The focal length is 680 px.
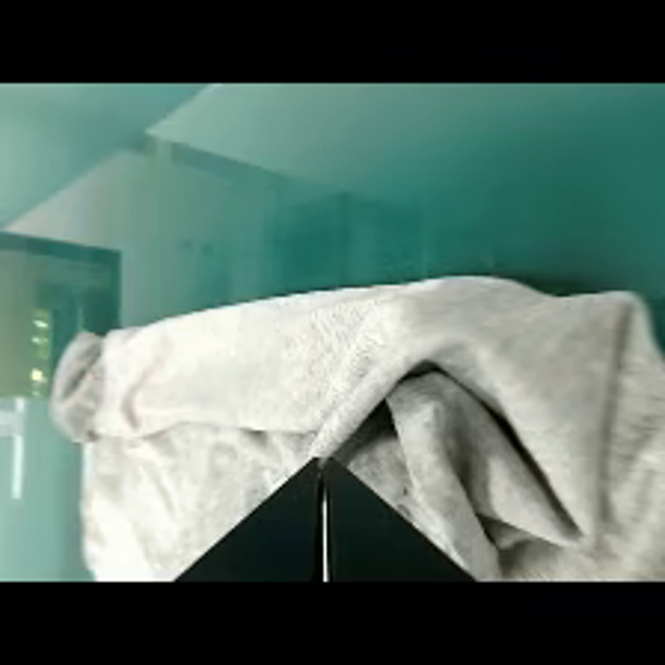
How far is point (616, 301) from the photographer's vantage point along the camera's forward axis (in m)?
0.203

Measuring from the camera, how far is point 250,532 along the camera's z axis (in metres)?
0.122

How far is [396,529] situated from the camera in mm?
122

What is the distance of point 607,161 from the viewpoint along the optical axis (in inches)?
9.02

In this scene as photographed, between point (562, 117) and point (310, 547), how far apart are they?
0.627 ft

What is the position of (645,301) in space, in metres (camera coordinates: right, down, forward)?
(0.113, -0.022, 0.216)

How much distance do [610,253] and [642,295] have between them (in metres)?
0.018

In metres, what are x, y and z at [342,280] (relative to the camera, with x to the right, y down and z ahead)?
(0.026, -0.043, 0.327)

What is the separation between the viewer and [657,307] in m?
0.214

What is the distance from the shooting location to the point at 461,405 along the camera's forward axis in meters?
0.209

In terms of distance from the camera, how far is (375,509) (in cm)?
13.2

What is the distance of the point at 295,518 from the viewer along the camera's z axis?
5.07 inches

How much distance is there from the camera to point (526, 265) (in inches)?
9.82

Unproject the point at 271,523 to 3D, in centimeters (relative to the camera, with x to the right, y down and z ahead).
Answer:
(-0.3, 2.8, 12.5)
